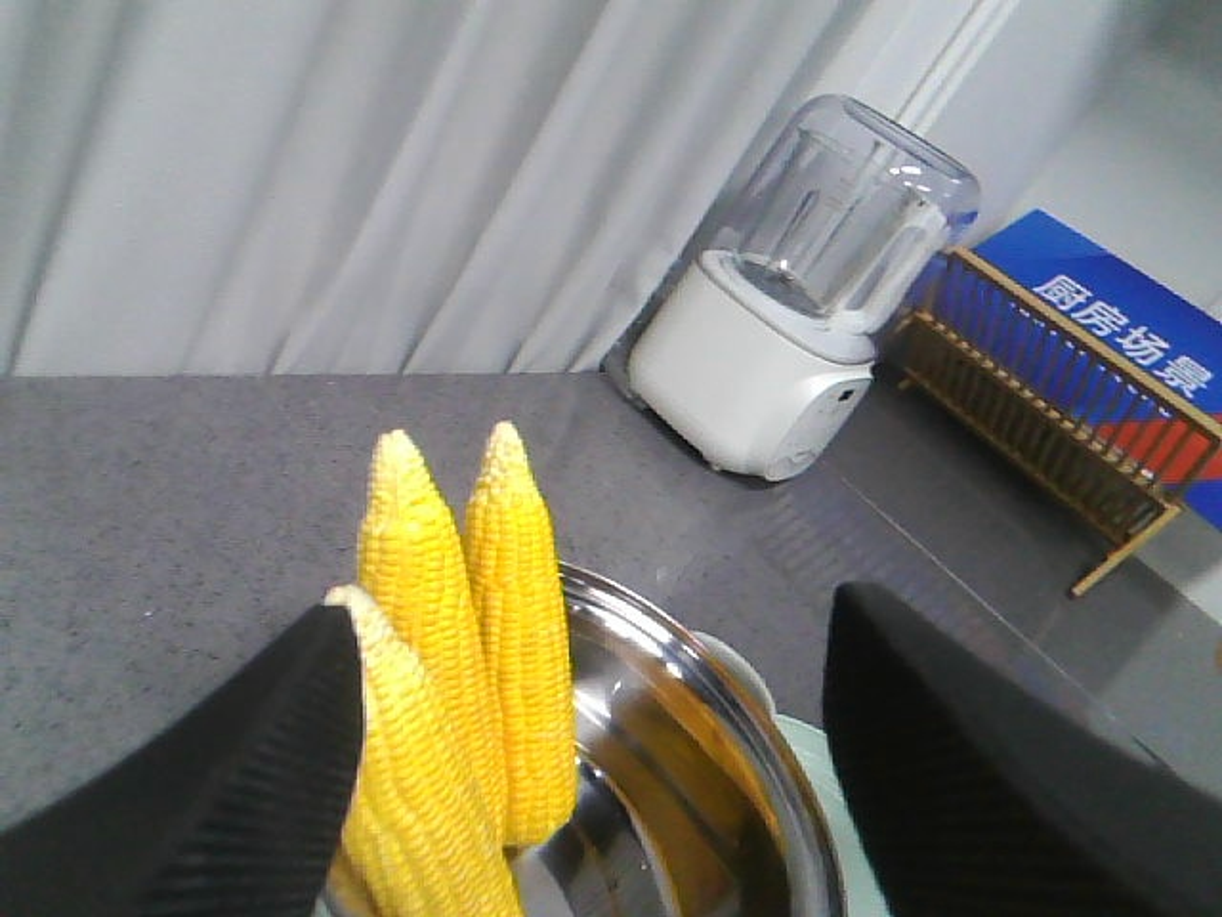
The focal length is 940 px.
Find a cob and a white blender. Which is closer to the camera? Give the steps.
Cob: pixel (506, 539), depth ≈ 40.5 cm
White blender: pixel (753, 358), depth ≈ 90.6 cm
Depths: 40.5 < 90.6
Answer: cob
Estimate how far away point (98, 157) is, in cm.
53.7
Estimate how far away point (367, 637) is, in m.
0.294
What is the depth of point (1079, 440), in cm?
128.2
